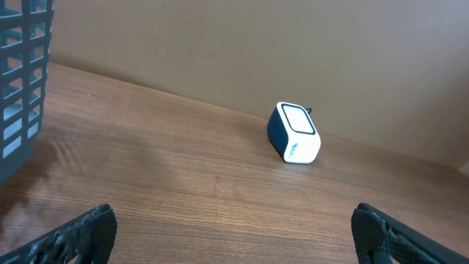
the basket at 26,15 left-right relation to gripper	Left
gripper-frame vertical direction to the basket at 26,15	Up
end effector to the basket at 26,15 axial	15.5 centimeters
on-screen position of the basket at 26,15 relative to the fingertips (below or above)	Above
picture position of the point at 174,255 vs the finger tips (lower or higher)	Lower
